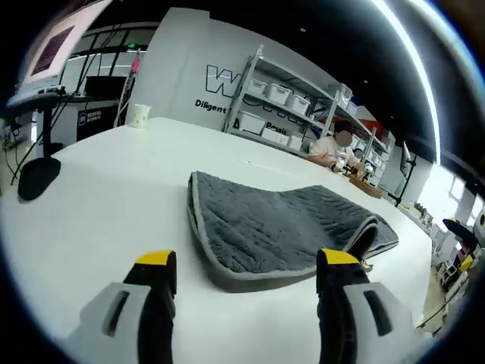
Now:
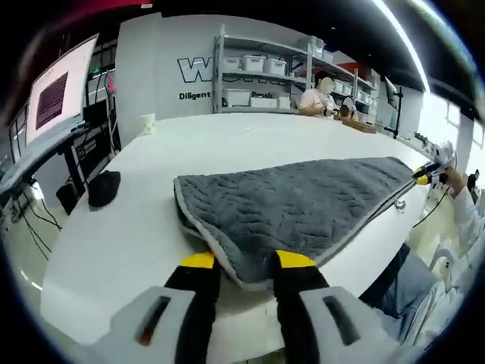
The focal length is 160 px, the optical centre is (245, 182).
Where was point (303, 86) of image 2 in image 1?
[319, 132]
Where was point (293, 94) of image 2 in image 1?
[307, 137]
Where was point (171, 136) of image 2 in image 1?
[154, 138]
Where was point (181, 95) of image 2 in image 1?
[198, 101]
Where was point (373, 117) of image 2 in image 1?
[378, 179]
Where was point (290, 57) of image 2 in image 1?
[315, 99]
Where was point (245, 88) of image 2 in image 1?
[261, 116]
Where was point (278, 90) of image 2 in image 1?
[293, 129]
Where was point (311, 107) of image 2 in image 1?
[322, 158]
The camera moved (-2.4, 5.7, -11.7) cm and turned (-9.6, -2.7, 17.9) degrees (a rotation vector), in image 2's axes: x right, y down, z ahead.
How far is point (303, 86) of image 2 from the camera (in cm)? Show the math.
Same point in image 1: (319, 132)
Lens distortion: too large to triangulate
Estimated depth ≈ 282.1 cm
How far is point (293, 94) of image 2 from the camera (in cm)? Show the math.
Same point in image 1: (307, 137)
Lens distortion: too large to triangulate
Estimated depth ≈ 287.0 cm
